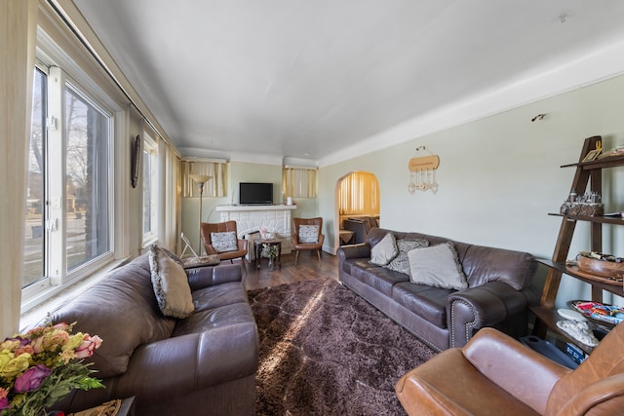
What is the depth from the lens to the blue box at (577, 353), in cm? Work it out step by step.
Opposite edges: (565, 345), (584, 360)
True size parallel to the image plane ≈ 16.5 cm
Size in pixels = √((584 − 565)² + (360 − 345)²) = 24 px
Focal length ≈ 210 px
Depth = focal length × true size / size in pixels = 210 × 16.5 / 24 = 144.4 cm
